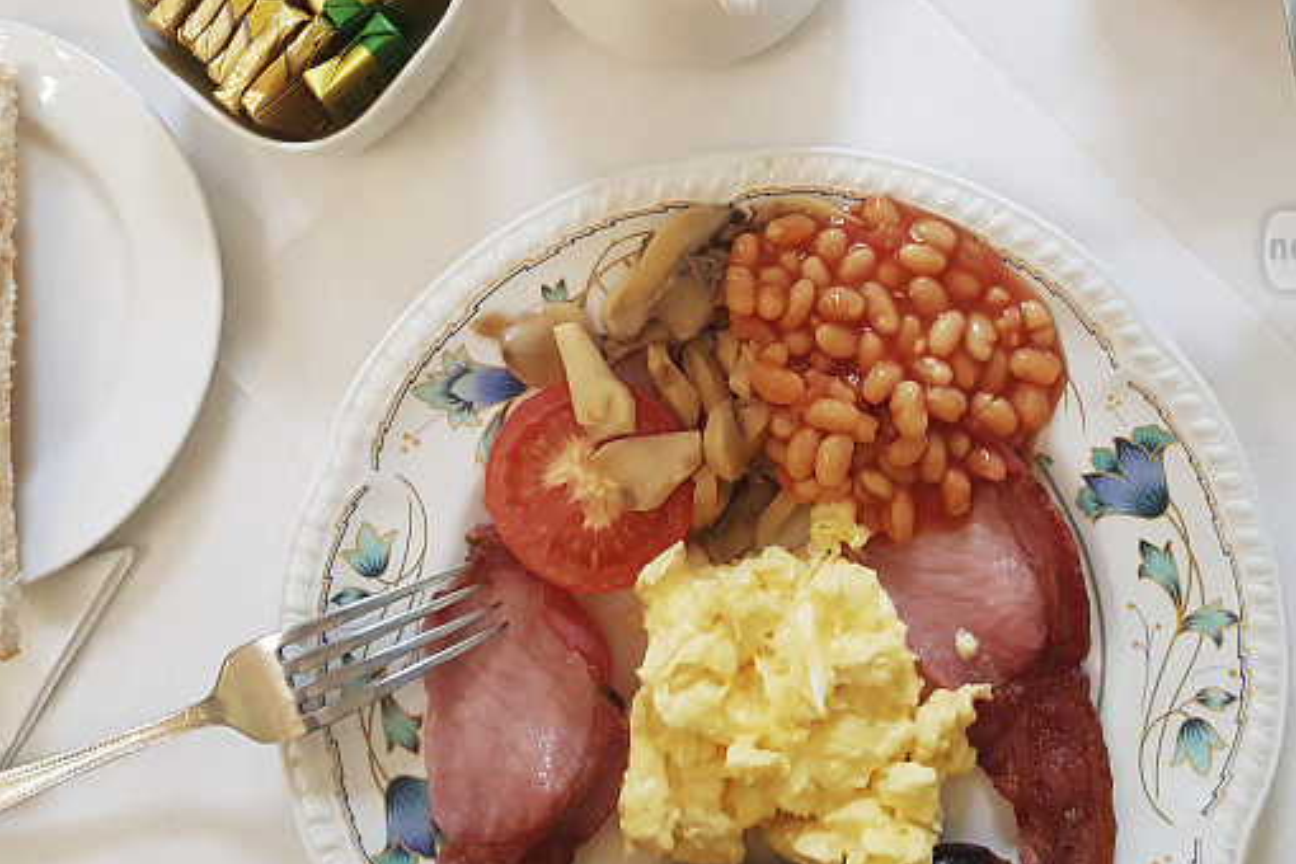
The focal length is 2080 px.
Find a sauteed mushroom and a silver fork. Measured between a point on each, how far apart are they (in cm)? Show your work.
Sauteed mushroom: pixel (664, 270), depth: about 55.7 cm
Silver fork: pixel (237, 700), depth: about 55.1 cm
Gap across the image: about 16.0 cm
Depth gap = 55.7 - 55.1 = 0.6 cm
Total distance = sqrt(gap across the image^2 + depth gap^2) = sqrt(16.0^2 + 0.6^2) = 16.0 cm
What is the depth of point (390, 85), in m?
0.555
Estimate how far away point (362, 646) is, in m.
0.551
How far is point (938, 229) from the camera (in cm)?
55.5
